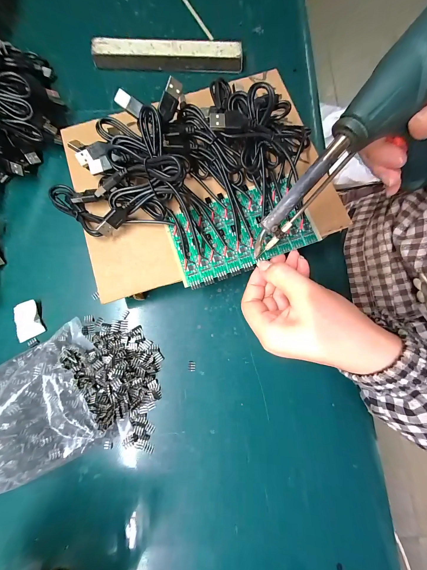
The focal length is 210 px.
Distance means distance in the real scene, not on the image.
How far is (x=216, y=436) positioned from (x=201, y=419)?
0.070ft

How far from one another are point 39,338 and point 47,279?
0.216 feet

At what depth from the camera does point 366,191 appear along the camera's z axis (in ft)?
1.05

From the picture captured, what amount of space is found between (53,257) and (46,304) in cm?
5.6

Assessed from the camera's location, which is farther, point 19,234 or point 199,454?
point 19,234

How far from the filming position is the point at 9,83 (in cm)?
23.5

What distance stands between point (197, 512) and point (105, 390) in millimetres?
145

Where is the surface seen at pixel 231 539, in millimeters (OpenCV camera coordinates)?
(17, 234, 195)

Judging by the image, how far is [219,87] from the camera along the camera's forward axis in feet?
0.74

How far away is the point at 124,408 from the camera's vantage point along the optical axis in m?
0.21

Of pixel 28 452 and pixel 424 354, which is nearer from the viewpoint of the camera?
pixel 424 354

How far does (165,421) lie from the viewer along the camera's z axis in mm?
214

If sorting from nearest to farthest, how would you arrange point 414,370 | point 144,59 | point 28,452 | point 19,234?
point 414,370, point 28,452, point 19,234, point 144,59

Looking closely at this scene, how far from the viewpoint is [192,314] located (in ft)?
0.77

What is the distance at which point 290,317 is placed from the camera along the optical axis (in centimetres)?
17.1

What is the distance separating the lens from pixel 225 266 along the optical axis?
0.679 feet

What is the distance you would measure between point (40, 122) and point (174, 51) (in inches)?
7.68

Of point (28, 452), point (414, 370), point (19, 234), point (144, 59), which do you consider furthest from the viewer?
point (144, 59)

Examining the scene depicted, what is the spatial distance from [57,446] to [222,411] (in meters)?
0.15

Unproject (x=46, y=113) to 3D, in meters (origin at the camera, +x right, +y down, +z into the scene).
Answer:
(-0.215, -0.221, 0.276)

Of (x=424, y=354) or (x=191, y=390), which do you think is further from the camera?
(x=191, y=390)

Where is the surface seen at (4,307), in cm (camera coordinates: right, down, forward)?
(-23.3, 2.5, 23.8)

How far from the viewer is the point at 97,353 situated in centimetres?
21.6
